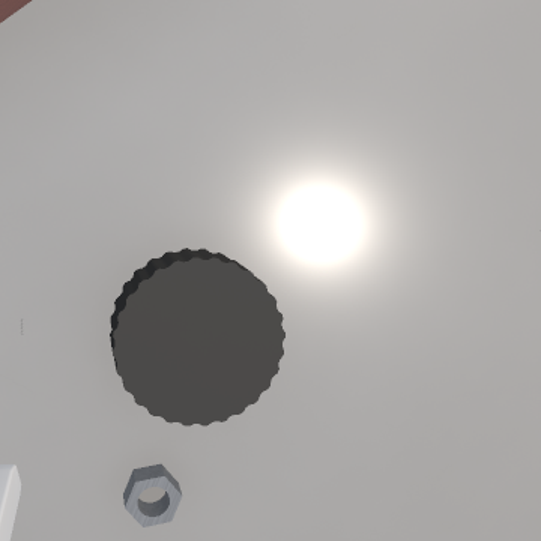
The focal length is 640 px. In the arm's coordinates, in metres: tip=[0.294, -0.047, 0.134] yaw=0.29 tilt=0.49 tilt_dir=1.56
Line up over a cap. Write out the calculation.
Cap: at (196, 337)
Going straight down, the gripper lands at: (207, 330)
Error right in the image ≈ -0.004 m
Error up in the image ≈ -0.002 m
Image right, in the arm's axes = (cos(yaw), sin(yaw)) = (cos(0.29), sin(0.29)) = (0.958, 0.286)
Image up, in the arm's axes = (-sin(yaw), cos(yaw)) = (-0.286, 0.958)
Move = error right * image right + error up * image up = -0.004 * (0.958, 0.286) + (-0.002) * (-0.286, 0.958) = (-0.003, -0.003) m
Goal = tip + move = (0.294, -0.047) + (-0.003, -0.003) = (0.291, -0.050) m
Length of the move = sqrt((-0.003)^2 + (-0.003)^2) = 0.004 m
Lined up already (within 0.02 m)? 0.004 < 0.02, so yes
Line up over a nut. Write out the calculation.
Nut: at (157, 508)
Going straight down, the gripper lands at: (207, 330)
Error right in the image ≈ -0.015 m
Error up in the image ≈ -0.063 m
Image right, in the arm's axes = (cos(yaw), sin(yaw)) = (cos(0.29), sin(0.29)) = (0.958, 0.286)
Image up, in the arm's axes = (-sin(yaw), cos(yaw)) = (-0.286, 0.958)
Move = error right * image right + error up * image up = -0.015 * (0.958, 0.286) + (-0.063) * (-0.286, 0.958) = (0.004, -0.065) m
Goal = tip + move = (0.294, -0.047) + (0.004, -0.065) = (0.298, -0.112) m
Length of the move = sqrt(0.004^2 + (-0.065)^2) = 0.065 m
Lined up already (within 0.02 m)? 0.065 >= 0.02, so no
